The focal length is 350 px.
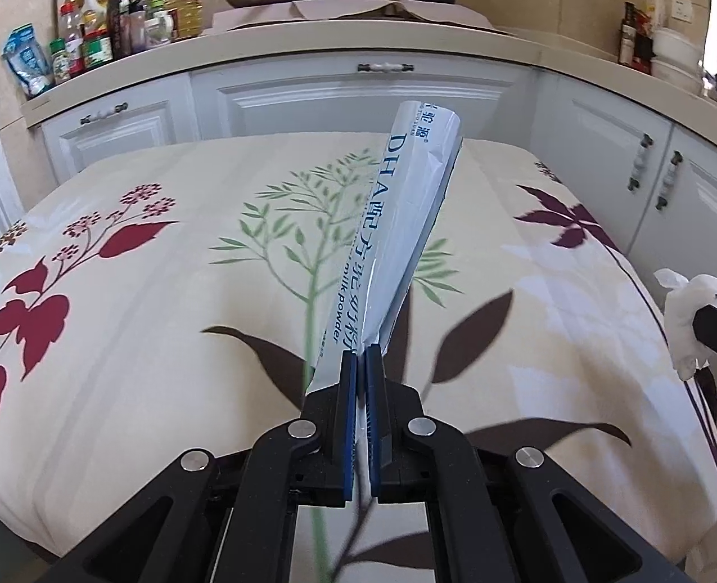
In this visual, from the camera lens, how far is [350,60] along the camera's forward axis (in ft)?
1.88

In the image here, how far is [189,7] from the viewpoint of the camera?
60.5 cm

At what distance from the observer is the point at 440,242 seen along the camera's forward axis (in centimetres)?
25.7

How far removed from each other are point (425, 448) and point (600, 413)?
0.14 m

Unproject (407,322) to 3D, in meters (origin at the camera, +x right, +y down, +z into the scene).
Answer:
(0.029, 0.018, 0.199)

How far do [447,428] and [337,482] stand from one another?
0.03 m

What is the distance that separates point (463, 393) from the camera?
162mm

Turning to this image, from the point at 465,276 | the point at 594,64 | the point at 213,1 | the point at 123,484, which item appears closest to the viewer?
the point at 123,484

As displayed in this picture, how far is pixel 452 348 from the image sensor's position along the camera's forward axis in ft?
0.60

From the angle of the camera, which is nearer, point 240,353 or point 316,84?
point 240,353

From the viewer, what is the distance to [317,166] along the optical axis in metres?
0.37

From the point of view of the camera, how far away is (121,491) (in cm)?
11.3

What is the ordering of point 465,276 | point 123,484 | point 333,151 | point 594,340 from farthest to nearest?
point 333,151 > point 465,276 > point 594,340 > point 123,484

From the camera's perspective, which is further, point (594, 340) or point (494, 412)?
point (594, 340)

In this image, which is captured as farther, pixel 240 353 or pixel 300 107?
pixel 300 107

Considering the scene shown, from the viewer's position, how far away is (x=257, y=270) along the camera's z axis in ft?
0.77

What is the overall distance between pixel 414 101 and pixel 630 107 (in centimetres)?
66.4

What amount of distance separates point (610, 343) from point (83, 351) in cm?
34.5

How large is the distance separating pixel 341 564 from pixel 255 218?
26.2 centimetres

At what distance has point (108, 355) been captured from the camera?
0.17 metres

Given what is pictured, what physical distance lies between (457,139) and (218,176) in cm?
32.5

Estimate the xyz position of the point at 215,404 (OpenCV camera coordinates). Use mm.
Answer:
(-71, 57, 156)

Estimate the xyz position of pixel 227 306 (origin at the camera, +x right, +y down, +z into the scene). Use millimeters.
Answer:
(-83, 10, 207)
